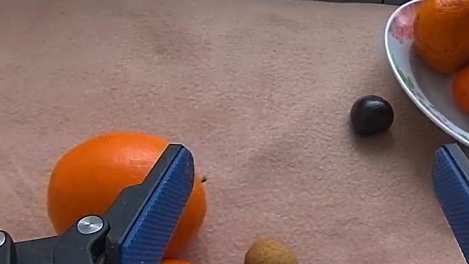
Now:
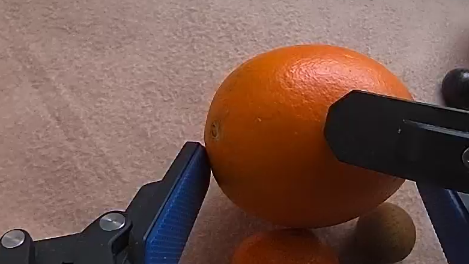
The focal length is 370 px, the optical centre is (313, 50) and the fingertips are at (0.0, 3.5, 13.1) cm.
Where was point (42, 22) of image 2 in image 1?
[3, 117]
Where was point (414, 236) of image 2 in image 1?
out of view
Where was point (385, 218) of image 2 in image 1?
[263, 250]
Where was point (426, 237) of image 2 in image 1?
out of view
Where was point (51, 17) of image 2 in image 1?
[9, 112]
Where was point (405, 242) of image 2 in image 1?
out of view
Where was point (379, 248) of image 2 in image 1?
out of view
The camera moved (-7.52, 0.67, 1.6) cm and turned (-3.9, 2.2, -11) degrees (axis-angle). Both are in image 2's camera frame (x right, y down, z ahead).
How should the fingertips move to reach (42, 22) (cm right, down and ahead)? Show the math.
Match in image 1: (3, 117)
Lens distortion: too large to triangulate
Depth ≈ 15.7 cm
Right of the camera ≈ -14.3 cm
Down from the camera ≈ -1.5 cm
From the fingertips = (right, down, depth) − fingertips = (-14.3, -1.5, 15.7) − (0.0, 3.5, 13.1) = (-14.3, -5.0, 2.6) cm
If I closed now, would that point be between the fingertips? no
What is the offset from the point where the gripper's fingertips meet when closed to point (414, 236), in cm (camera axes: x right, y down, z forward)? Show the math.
Match in image 1: out of view, so can't triangulate
Depth ≈ 13.8 cm
Right of the camera ≈ 4.3 cm
Down from the camera ≈ 7.9 cm
From the fingertips = (right, down, depth) − fingertips = (4.3, 7.9, 13.8) − (0.0, 3.5, 13.1) = (4.3, 4.4, 0.7) cm
If I closed now, would that point be between the fingertips? no
